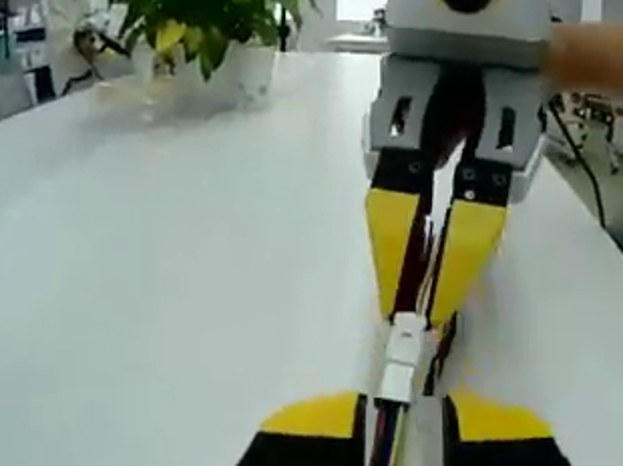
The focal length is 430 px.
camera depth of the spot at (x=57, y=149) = 0.585 m.
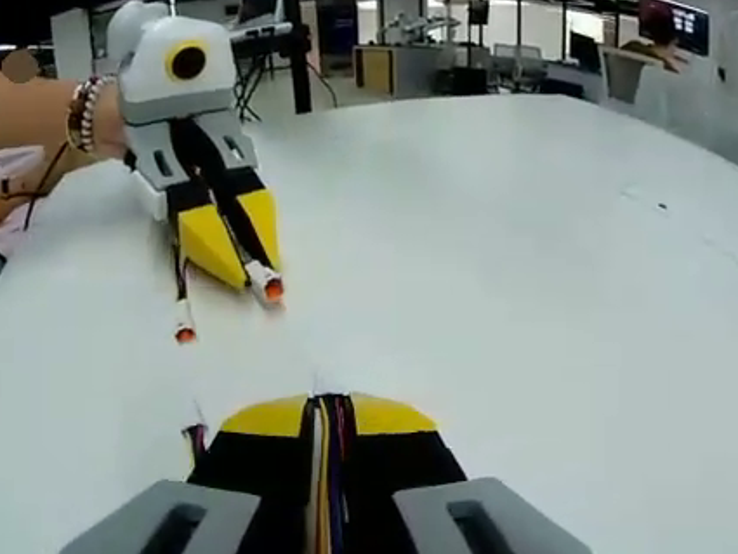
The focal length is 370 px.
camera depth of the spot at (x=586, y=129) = 0.532 m.
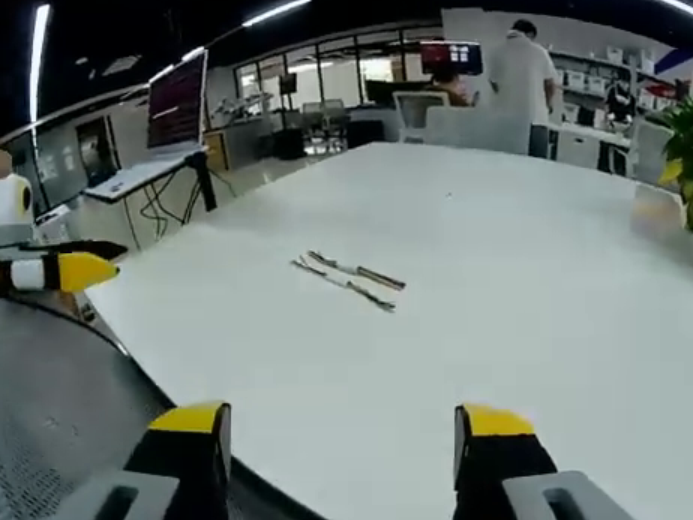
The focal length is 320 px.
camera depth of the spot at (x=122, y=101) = 4.185 m.
